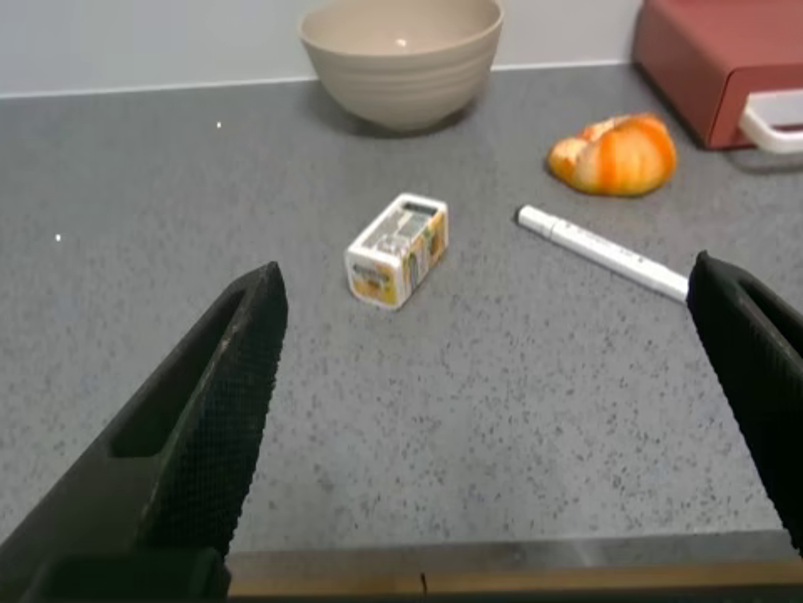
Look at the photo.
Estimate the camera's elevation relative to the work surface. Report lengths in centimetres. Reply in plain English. The camera is at 26.7 cm.
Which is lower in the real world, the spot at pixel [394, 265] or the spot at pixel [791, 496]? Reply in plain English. The spot at pixel [394, 265] is lower.
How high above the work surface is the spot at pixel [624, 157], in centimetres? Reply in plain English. It's 3.7 cm up.
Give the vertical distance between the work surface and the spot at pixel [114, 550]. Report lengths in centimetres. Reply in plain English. It's 20.6 cm up.
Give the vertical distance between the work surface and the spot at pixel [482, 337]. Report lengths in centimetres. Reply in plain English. It's 0.0 cm up.
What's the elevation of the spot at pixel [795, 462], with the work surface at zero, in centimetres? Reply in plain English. Its height is 18.7 cm.
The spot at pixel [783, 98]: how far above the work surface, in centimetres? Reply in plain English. Its height is 5.3 cm.
